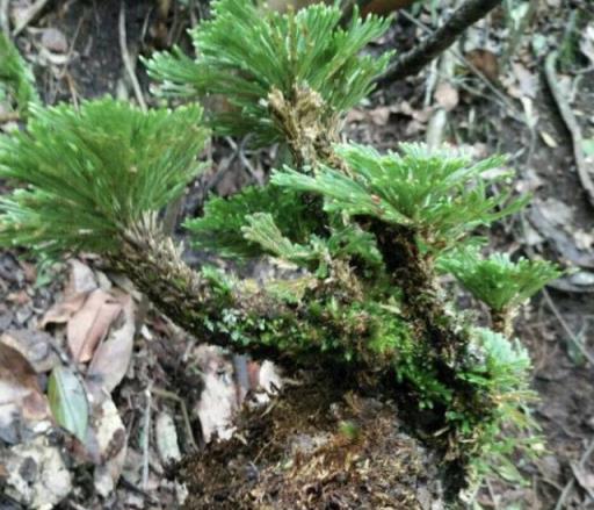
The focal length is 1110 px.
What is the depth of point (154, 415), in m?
1.00
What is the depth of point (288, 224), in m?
0.67
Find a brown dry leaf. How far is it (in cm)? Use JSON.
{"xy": [115, 350], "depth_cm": 98.4}
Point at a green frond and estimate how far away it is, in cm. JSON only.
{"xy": [410, 191], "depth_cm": 57.5}
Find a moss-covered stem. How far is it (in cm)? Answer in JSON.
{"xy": [238, 308], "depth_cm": 65.2}
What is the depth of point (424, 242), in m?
0.60
